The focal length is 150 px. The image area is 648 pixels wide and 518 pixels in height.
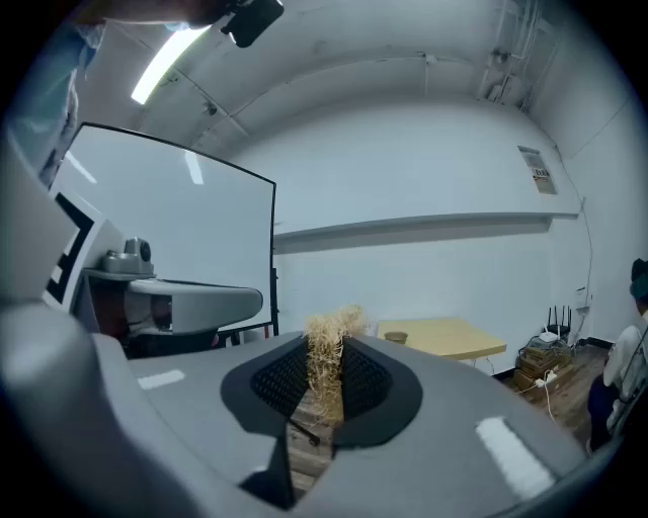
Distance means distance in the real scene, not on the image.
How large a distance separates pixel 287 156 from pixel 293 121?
0.597 meters

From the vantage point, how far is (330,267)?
1241mm

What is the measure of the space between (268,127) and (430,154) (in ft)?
6.380

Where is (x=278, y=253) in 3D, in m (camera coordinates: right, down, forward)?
(-0.438, -0.024, 1.420)

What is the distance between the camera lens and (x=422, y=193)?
933 millimetres

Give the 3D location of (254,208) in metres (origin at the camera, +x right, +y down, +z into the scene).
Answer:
(-0.399, -0.267, 0.803)

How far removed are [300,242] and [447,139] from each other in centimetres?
159.4

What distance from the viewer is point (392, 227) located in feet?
3.681

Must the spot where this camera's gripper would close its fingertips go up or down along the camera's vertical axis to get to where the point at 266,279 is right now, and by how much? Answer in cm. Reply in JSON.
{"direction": "down", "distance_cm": 8.1}

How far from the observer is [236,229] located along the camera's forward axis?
2.335ft

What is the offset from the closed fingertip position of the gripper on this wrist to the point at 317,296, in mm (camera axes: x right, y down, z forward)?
(-56, 287, 1134)

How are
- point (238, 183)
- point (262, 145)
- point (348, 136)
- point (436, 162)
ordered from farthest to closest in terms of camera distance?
point (262, 145) > point (348, 136) > point (436, 162) > point (238, 183)

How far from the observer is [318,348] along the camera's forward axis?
99mm

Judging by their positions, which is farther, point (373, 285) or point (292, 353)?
point (373, 285)

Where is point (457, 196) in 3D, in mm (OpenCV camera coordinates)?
(935, -420, 844)

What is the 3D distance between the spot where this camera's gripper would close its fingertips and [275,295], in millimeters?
808

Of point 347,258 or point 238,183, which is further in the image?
point 347,258

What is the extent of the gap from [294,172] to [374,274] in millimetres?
1160

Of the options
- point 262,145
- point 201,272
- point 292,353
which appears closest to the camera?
point 292,353

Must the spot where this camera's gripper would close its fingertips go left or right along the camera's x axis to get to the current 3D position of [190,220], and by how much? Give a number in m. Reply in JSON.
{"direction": "left", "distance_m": 0.579}

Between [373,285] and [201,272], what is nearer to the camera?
[201,272]

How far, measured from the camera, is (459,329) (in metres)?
0.627

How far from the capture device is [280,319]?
52.05 inches

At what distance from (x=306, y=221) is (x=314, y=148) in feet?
2.517

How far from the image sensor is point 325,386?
0.096m

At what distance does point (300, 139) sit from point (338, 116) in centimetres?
47.2

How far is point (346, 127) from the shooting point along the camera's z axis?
1215 mm
